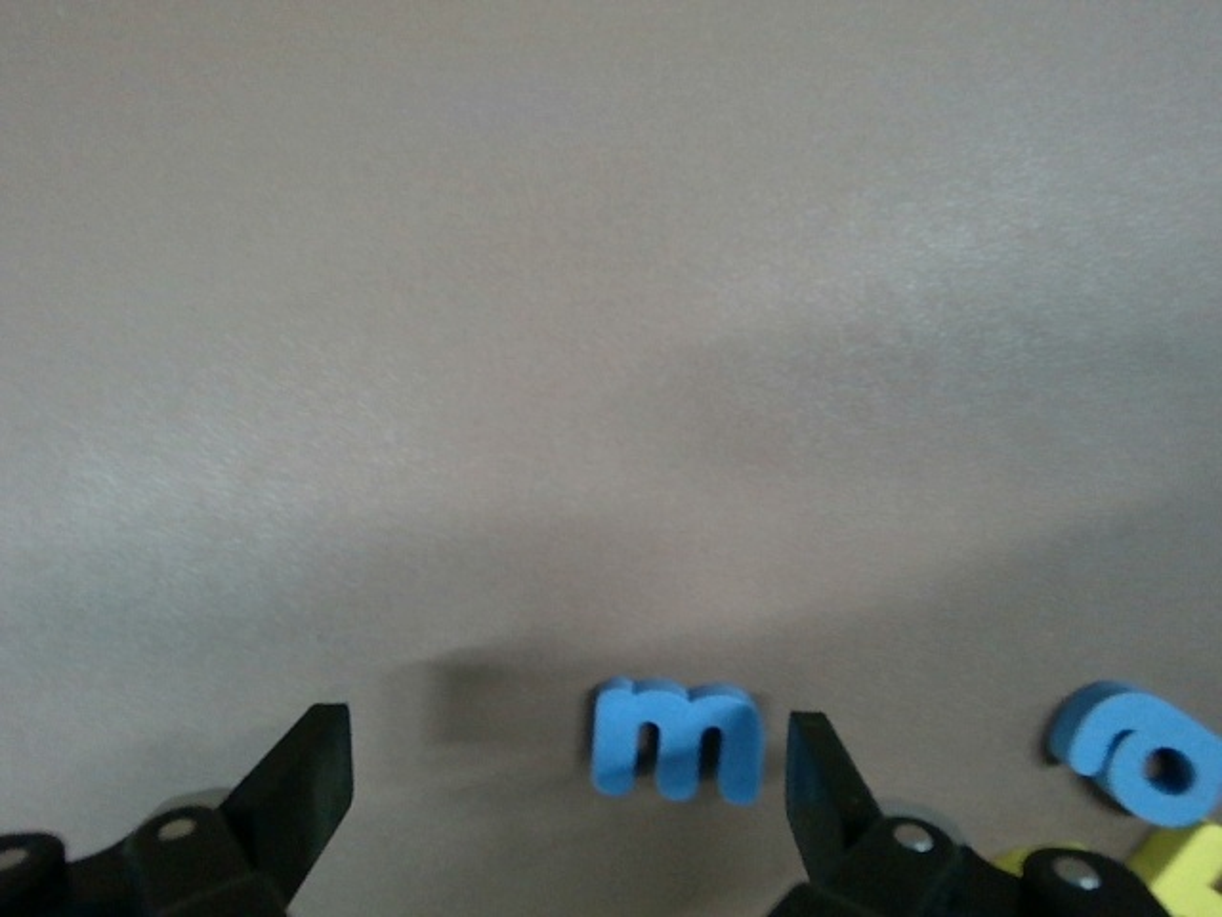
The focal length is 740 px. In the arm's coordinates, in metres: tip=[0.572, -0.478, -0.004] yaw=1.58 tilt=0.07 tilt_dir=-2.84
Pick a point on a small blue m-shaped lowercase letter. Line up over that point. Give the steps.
Small blue m-shaped lowercase letter: at (674, 740)
Spot straight below the gripper: (571, 740)
Gap right in the image ≈ 0.023 m
Gap up in the image ≈ 0.003 m
Image right, in the arm's axes = (cos(yaw), sin(yaw)) = (cos(1.58), sin(1.58)) = (-0.009, 1.000)
Image up, in the arm's axes = (-sin(yaw), cos(yaw)) = (-1.000, -0.009)
Move = gap right * image right + gap up * image up = 0.023 * (-0.009, 1.000) + 0.003 * (-1.000, -0.009) = (-0.003, 0.023) m
New position = tip + move = (0.572, -0.478) + (-0.003, 0.023) = (0.569, -0.455) m
Length of the move = sqrt((-0.003)^2 + 0.023^2) = 0.023 m
Lined up already (within 0.02 m)? 0.023 >= 0.02, so no
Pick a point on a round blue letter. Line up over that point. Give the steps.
Round blue letter: at (1146, 755)
Spot straight below the gripper: (571, 740)
Gap right in the image ≈ 0.123 m
Gap up in the image ≈ -0.002 m
Image right, in the arm's axes = (cos(yaw), sin(yaw)) = (cos(1.58), sin(1.58)) = (-0.009, 1.000)
Image up, in the arm's axes = (-sin(yaw), cos(yaw)) = (-1.000, -0.009)
Move = gap right * image right + gap up * image up = 0.123 * (-0.009, 1.000) + (-0.002) * (-1.000, -0.009) = (0.001, 0.123) m
New position = tip + move = (0.572, -0.478) + (0.001, 0.123) = (0.573, -0.355) m
Length of the move = sqrt(0.001^2 + 0.123^2) = 0.123 m
Lined up already (within 0.02 m)? 0.123 >= 0.02, so no
